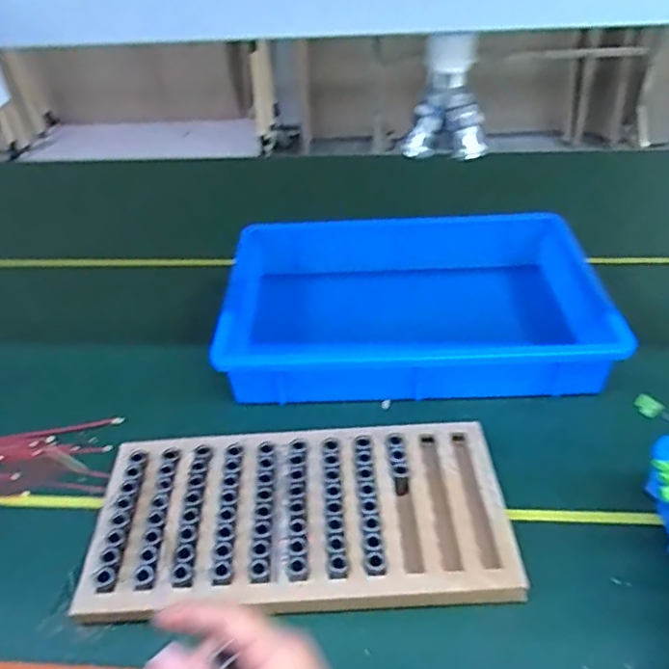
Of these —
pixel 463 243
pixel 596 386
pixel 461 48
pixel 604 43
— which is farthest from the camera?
pixel 604 43

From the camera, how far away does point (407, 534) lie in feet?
1.662

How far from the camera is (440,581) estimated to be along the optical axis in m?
0.475

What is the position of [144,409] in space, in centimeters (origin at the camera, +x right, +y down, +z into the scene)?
(-20.8, 8.1, 64.9)

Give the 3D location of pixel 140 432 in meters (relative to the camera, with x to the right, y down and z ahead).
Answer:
(-0.205, 0.103, 0.629)

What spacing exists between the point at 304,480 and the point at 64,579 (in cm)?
21.9

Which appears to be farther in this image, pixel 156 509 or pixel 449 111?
pixel 156 509

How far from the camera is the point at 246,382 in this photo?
628mm

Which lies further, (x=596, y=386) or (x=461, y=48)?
(x=596, y=386)

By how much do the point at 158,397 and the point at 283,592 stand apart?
27.6 centimetres

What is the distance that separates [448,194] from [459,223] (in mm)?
408

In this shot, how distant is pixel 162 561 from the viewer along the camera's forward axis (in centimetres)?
48.8

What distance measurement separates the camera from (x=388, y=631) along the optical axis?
47.0cm

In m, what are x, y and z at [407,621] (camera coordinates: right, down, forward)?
(0.058, 0.228, 0.474)

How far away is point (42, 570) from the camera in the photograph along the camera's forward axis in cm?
51.4

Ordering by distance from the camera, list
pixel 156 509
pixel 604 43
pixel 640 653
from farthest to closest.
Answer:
pixel 604 43 → pixel 156 509 → pixel 640 653

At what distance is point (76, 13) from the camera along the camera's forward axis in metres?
0.354

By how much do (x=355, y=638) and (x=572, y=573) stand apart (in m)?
0.189

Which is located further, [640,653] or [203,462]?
[203,462]

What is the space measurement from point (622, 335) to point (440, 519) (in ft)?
0.897

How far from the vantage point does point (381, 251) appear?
83.1 cm

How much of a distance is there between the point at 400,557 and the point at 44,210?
0.922m

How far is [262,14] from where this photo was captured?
353 millimetres
